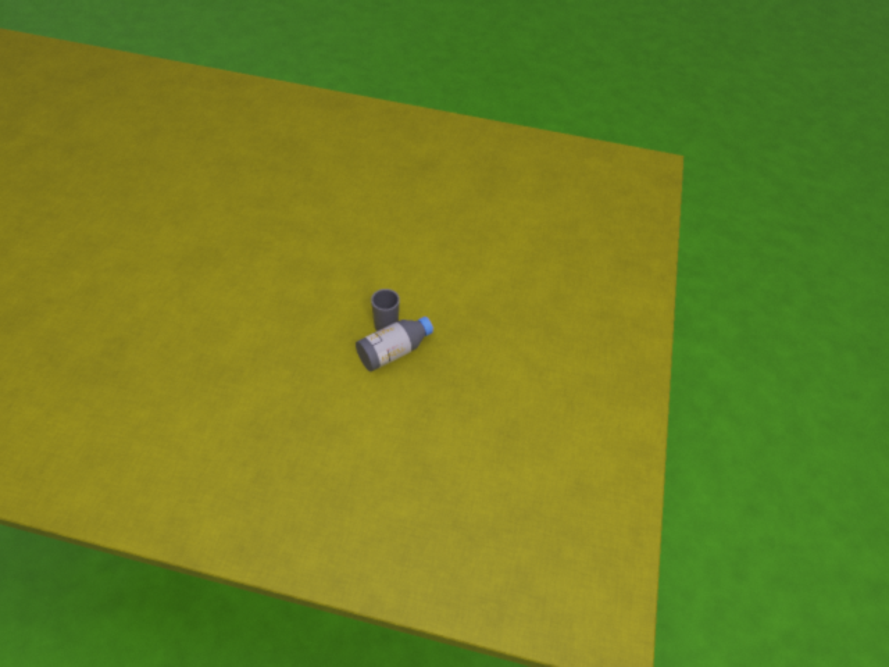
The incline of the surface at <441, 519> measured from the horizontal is 0 degrees.
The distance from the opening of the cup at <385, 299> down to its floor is 6.6 cm.
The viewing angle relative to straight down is 38 degrees.
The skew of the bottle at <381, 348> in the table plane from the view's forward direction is 53 degrees.
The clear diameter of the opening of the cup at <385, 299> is 4.1 cm.
